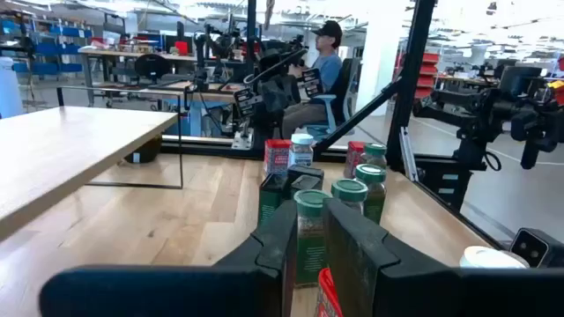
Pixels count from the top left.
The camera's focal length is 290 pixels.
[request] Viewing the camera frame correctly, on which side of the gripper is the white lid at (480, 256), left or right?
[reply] Right.
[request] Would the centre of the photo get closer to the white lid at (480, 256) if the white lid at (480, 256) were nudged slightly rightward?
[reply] No.
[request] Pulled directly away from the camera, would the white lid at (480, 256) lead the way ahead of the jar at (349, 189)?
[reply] No.
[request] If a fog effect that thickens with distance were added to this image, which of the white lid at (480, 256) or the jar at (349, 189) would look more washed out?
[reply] The jar.
